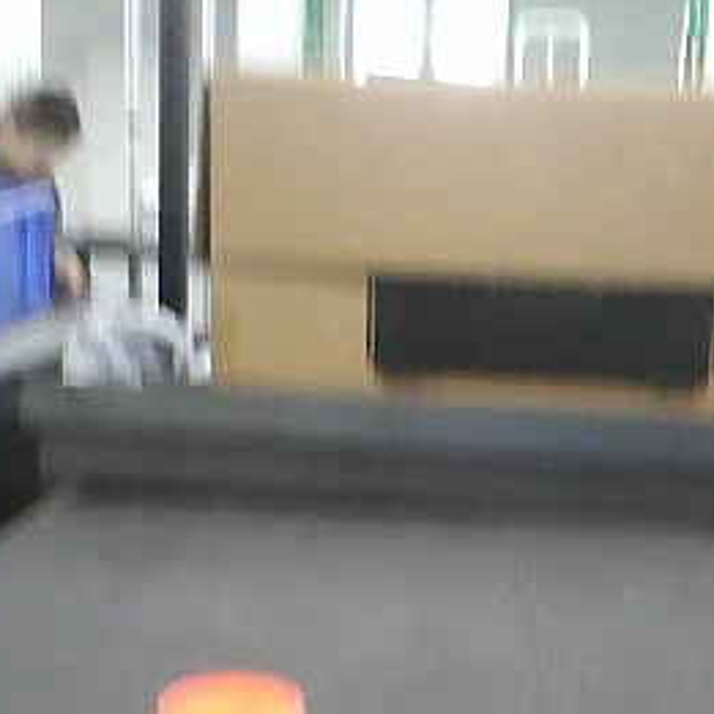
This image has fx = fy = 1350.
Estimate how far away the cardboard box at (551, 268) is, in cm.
92.2
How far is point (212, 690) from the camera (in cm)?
43.6
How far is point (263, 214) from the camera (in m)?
0.940
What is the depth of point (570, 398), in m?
0.959
